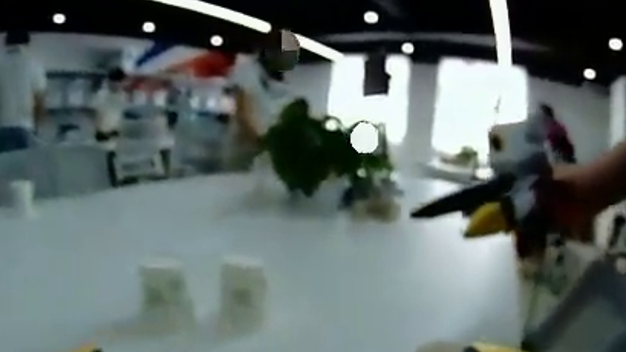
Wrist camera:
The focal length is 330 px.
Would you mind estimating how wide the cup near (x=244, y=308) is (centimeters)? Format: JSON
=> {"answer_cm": 5.4}
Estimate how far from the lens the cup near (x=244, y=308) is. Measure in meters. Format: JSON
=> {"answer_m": 0.364}
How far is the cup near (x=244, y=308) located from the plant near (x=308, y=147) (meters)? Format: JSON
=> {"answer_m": 0.556}
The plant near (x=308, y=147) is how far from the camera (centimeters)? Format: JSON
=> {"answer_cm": 83.0}
